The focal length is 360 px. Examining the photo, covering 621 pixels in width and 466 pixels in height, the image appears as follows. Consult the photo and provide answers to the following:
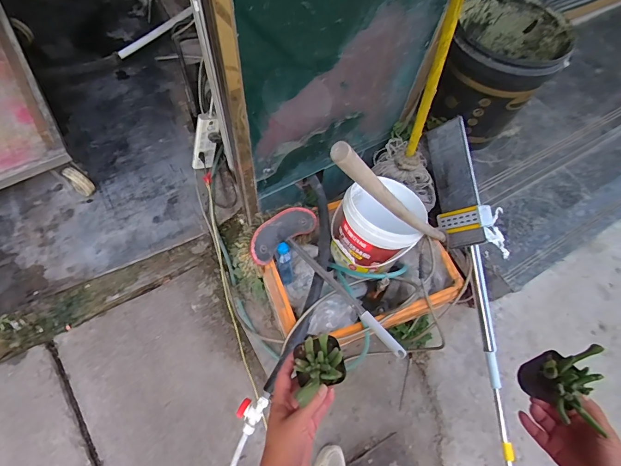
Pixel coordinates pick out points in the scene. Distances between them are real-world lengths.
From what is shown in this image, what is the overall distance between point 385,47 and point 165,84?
4.007ft

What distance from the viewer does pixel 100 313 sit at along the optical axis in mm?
1272

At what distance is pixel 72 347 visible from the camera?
4.038 feet

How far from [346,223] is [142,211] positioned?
2.764 feet

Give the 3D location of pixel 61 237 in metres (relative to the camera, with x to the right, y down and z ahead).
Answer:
(-0.939, 0.018, 1.343)

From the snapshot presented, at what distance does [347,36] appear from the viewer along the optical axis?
87.0 centimetres

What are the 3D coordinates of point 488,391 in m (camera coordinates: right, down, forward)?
(0.674, 0.599, 1.350)

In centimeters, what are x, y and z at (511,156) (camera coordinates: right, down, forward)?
(80.8, -30.6, 143.6)

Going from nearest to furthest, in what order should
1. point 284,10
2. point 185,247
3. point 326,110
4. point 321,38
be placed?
point 284,10, point 321,38, point 326,110, point 185,247

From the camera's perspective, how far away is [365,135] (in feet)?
4.64

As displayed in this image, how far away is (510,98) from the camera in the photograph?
1.19 meters

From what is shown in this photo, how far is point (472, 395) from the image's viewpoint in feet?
4.49

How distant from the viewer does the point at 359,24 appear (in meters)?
0.86

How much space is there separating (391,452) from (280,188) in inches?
40.62

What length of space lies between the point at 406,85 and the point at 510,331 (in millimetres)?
1051

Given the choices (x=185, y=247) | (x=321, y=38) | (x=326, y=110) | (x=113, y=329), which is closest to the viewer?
(x=321, y=38)

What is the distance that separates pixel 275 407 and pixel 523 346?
1376 millimetres

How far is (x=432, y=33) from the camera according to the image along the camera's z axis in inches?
40.99

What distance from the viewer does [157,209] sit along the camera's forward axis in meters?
1.44

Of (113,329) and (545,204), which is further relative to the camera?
(545,204)

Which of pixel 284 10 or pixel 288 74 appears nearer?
pixel 284 10

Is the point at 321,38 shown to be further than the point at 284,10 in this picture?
Yes

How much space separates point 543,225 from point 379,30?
40.65 inches
